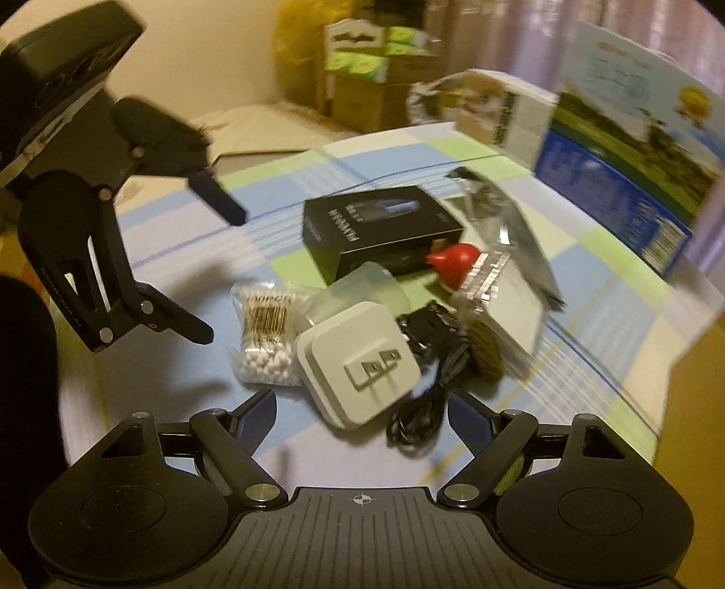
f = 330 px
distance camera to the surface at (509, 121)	463 mm
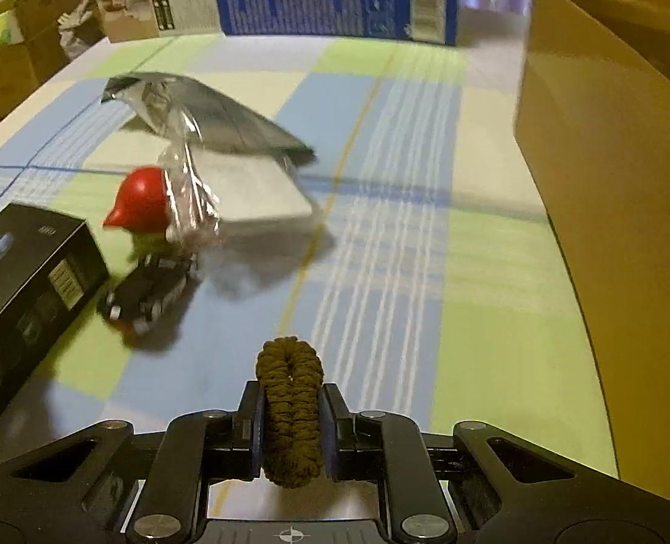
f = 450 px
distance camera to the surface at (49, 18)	908 mm
